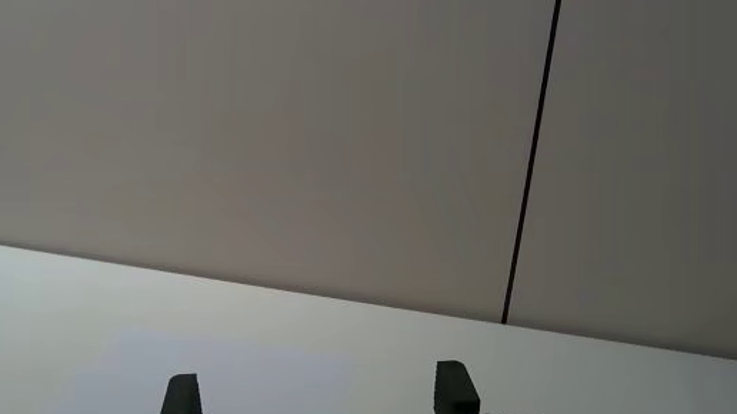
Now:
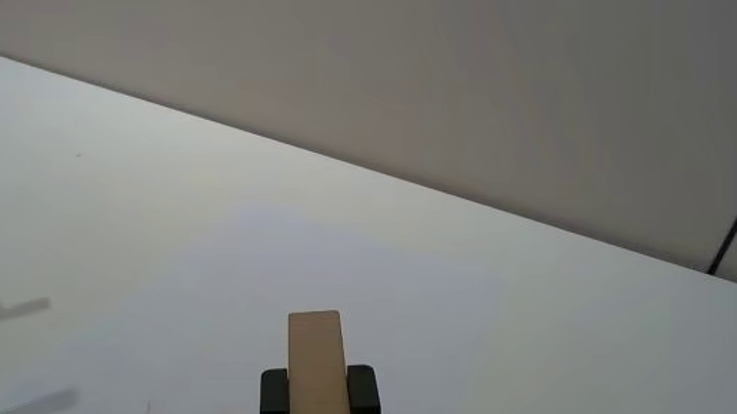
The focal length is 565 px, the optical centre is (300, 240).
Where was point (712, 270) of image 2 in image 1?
[504, 320]
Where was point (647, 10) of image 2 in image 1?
[409, 141]
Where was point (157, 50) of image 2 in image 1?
[16, 200]
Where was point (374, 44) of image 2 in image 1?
[215, 180]
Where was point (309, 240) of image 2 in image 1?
[184, 353]
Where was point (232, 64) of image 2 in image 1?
[90, 206]
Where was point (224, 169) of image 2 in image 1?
[96, 301]
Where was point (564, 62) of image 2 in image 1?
[362, 180]
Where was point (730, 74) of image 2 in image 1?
[472, 180]
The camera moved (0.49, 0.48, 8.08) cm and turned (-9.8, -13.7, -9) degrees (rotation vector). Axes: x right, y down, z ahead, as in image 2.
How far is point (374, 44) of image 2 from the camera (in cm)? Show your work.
Same point in image 1: (215, 180)
Lens distortion: small
Without the rotation = (215, 180) rotated by (9.8, 13.7, 9) degrees = (369, 78)
Parallax in y = 78 - 44 = 34 px
Pixels from centre = 78 - 240 = -162 px
Depth = (focal length × move down - pixels from centre × move ahead) / parallax = (565 × 0.48 - (-162) × 8.08) / 34 = (271.2 - (-1308.96)) / 34 = 1580.16 / 34 = 46.5 cm
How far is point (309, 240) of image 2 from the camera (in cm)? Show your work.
Same point in image 1: (184, 353)
Lens distortion: small
Without the rotation = (184, 353) rotated by (9.8, 13.7, 9) degrees = (313, 245)
Parallax in y = 245 - 240 = 5 px, too small to triangulate
Depth ≈ 42.4 cm
